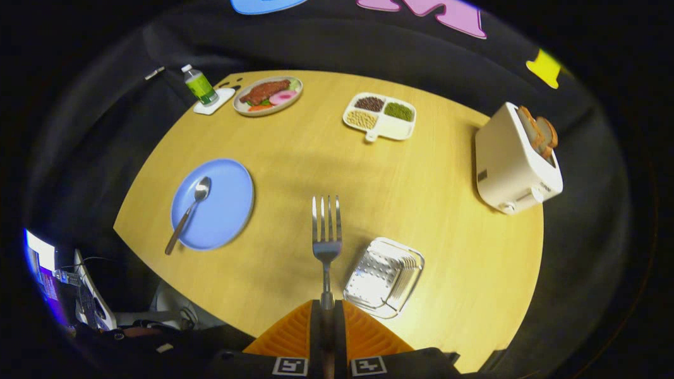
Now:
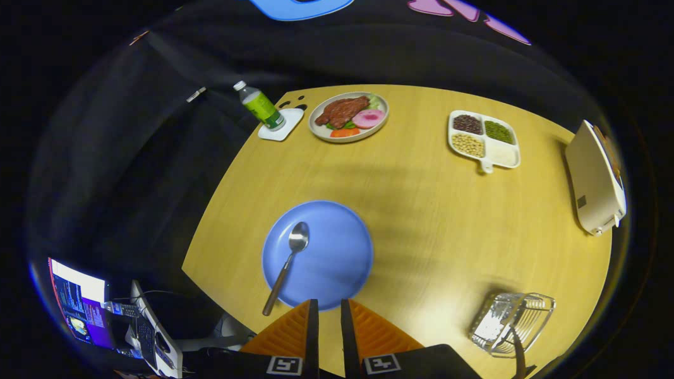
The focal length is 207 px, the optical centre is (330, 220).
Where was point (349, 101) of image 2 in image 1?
[273, 83]
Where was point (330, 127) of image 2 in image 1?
[249, 103]
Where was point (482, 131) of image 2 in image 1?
[381, 110]
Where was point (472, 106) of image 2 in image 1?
[384, 91]
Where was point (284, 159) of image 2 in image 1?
[208, 129]
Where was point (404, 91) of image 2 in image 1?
[328, 76]
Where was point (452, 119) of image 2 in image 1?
[356, 99]
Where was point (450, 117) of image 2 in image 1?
[354, 98]
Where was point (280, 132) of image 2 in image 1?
[211, 107]
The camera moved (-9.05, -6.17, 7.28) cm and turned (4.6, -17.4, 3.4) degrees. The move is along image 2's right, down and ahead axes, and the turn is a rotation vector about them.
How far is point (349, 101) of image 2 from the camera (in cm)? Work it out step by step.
Match in image 1: (273, 83)
Lens distortion: too large to triangulate
Depth by eye ≈ 44.8 cm
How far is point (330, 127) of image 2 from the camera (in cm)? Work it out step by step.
Match in image 1: (249, 103)
Lens distortion: too large to triangulate
Depth by eye ≈ 45.8 cm
